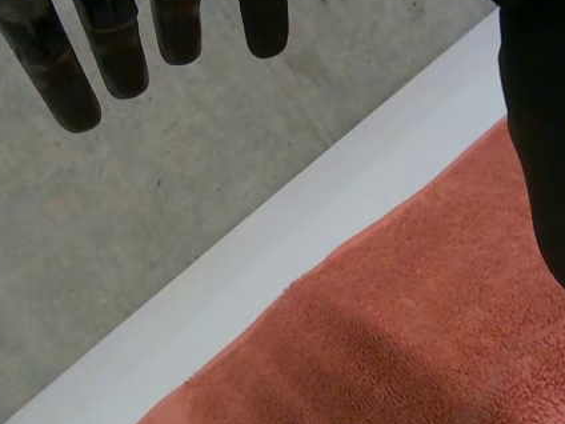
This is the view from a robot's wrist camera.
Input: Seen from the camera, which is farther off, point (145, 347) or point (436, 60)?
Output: point (436, 60)
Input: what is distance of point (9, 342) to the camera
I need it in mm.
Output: 577 millimeters
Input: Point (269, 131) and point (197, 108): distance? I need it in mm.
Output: 94 millimeters
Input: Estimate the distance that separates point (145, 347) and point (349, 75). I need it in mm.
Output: 430 millimeters
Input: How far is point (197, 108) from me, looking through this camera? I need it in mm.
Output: 631 millimeters
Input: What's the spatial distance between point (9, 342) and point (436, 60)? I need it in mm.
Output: 645 millimeters
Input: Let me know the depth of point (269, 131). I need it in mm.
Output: 665 millimeters
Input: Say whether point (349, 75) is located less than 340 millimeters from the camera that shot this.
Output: nope
